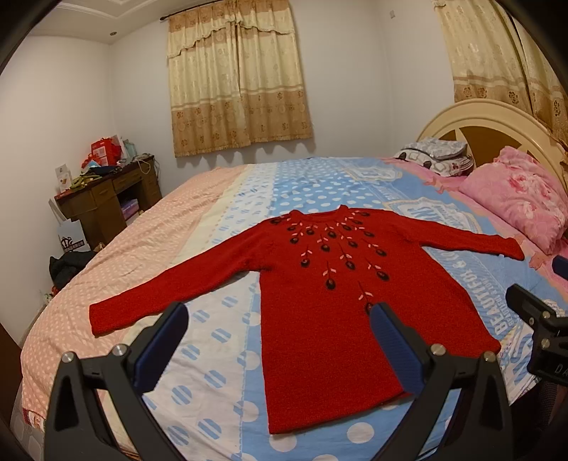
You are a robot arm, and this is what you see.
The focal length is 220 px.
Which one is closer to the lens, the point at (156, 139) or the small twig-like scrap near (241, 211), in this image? I can't see the small twig-like scrap here.
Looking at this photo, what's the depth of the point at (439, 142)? 1.07 meters
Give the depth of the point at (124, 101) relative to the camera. 1.65 meters
